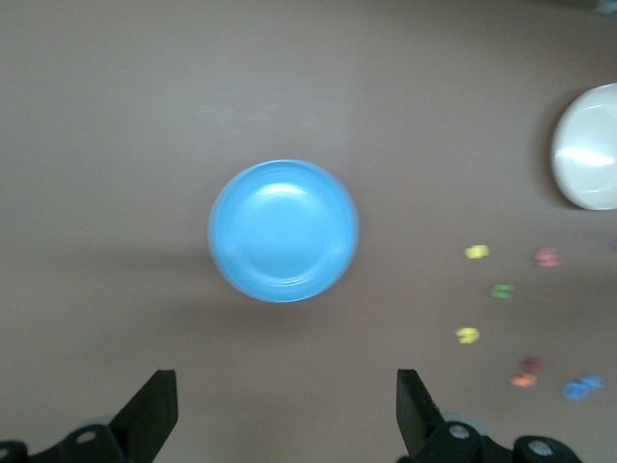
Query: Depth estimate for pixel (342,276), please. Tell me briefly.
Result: Around 56.5 centimetres.
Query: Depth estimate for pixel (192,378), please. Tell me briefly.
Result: 54.3 centimetres.
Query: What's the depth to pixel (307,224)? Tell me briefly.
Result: Maybe 53.7 centimetres.
